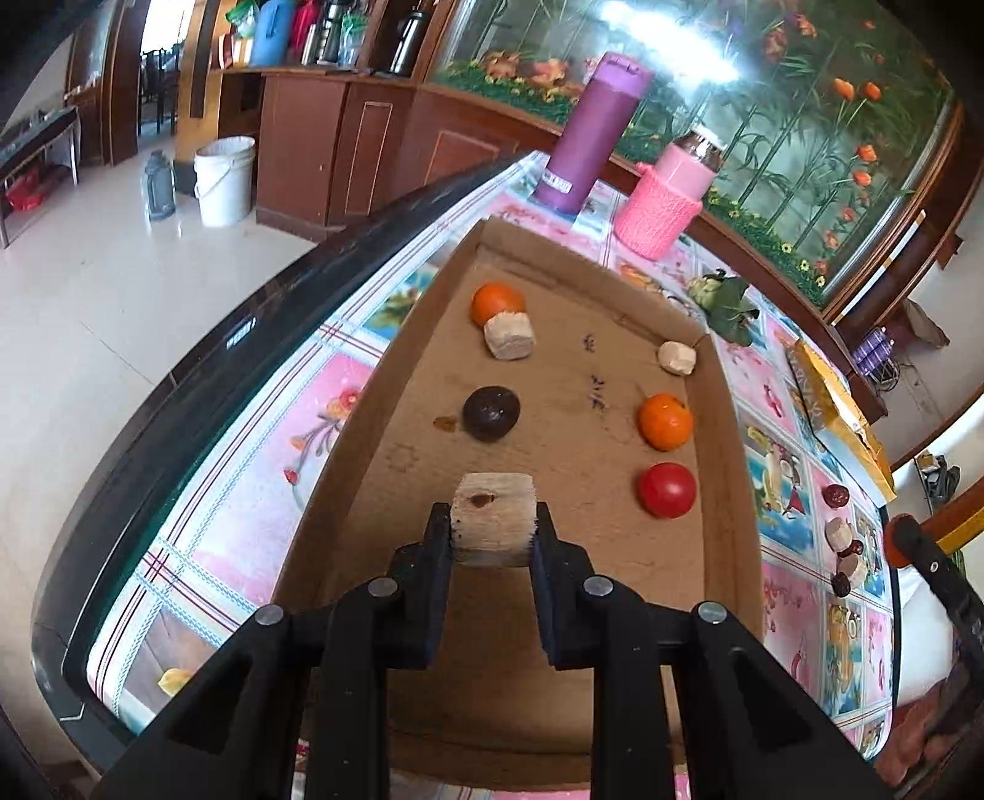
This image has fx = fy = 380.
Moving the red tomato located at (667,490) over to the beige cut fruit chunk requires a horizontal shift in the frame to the left.
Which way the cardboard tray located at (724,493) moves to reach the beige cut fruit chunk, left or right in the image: left.
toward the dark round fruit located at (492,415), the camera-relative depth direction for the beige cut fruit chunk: farther
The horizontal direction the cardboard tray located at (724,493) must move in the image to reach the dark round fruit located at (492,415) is left.
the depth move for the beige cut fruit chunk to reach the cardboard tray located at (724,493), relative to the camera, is farther
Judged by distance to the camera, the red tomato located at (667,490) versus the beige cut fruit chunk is farther.
